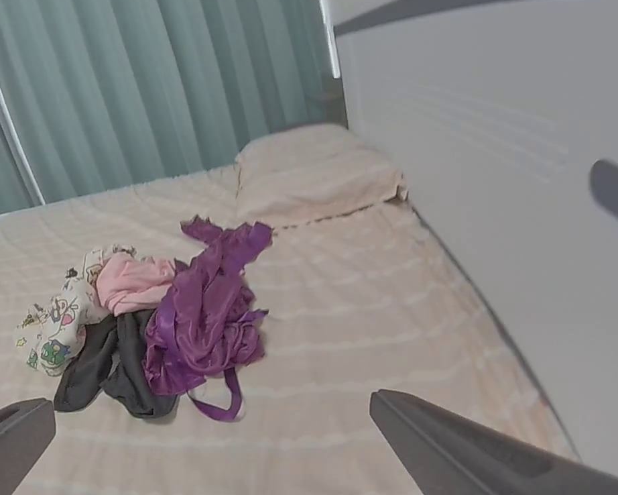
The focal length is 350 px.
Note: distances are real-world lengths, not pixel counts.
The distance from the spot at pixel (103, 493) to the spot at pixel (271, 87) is 1.659 m.
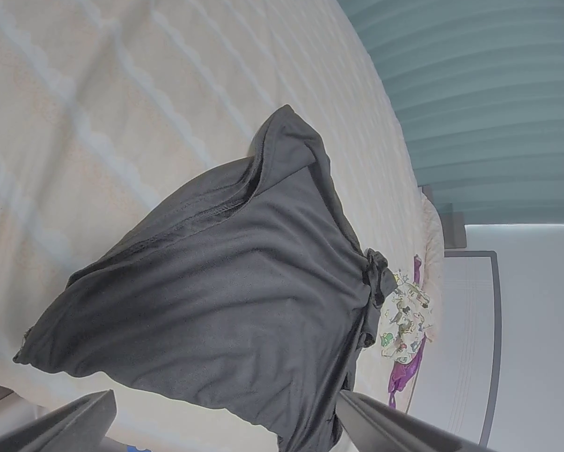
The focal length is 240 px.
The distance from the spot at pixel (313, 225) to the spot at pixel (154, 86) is 0.259 m.
